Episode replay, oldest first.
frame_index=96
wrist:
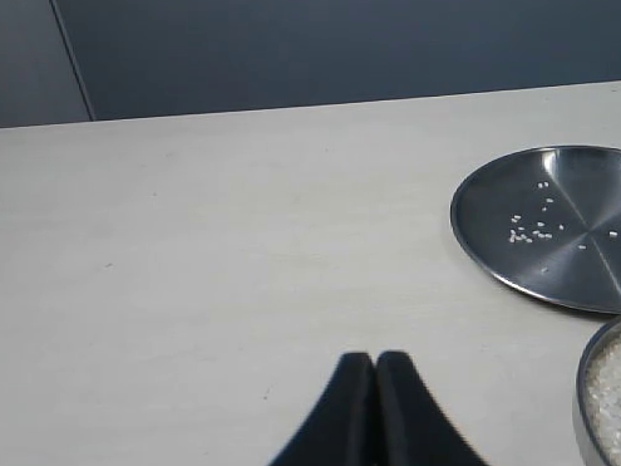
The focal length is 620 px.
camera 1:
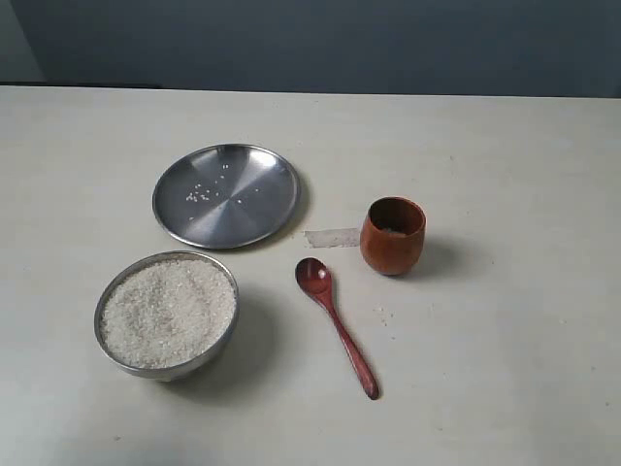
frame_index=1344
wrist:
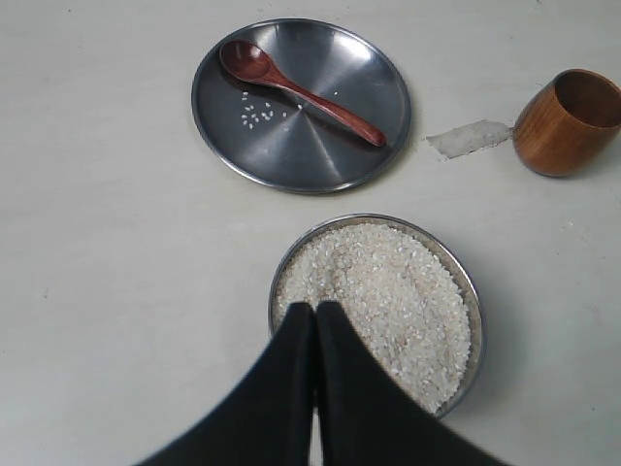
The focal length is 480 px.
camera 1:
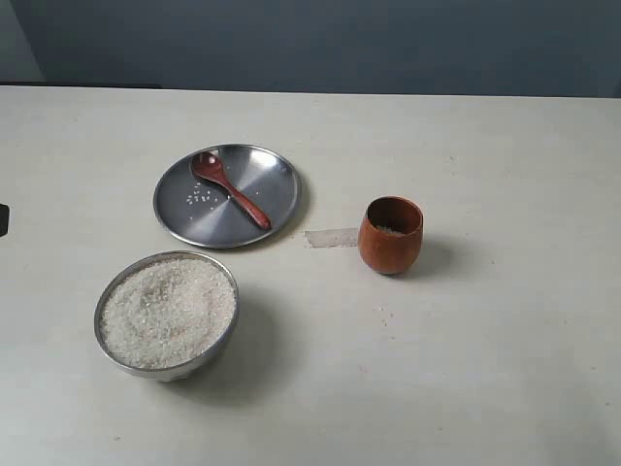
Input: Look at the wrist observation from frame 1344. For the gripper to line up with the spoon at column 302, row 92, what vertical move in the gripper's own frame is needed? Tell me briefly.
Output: 0.019 metres up relative to the gripper axis.
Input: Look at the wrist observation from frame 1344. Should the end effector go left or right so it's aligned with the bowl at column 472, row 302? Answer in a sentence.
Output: It's right for the bowl at column 472, row 302.
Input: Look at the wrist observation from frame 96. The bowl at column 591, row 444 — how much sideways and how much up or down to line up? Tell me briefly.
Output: Roughly 0.084 metres to the right and 0.086 metres down.
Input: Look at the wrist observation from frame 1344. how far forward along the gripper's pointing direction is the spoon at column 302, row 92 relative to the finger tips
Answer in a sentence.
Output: That'd be 0.350 metres.
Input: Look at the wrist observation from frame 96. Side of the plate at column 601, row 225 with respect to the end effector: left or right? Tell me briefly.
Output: My answer: right.
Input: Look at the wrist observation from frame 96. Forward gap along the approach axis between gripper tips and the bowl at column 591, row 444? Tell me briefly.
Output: Looks like 0.093 metres.
